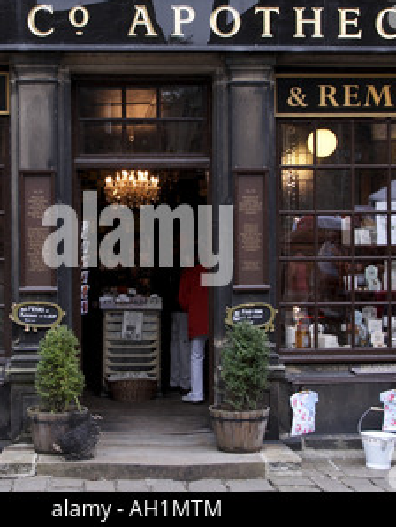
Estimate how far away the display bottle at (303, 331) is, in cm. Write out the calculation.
Opposite edges: (303, 318), (303, 348)
Real size: about 30.8 cm
Size in the image = 348 - 318 = 30 px
Focal length: about 890 px
Depth = focal length * real size / size in the image = 890 * 30.8 / 30 = 913.7 cm
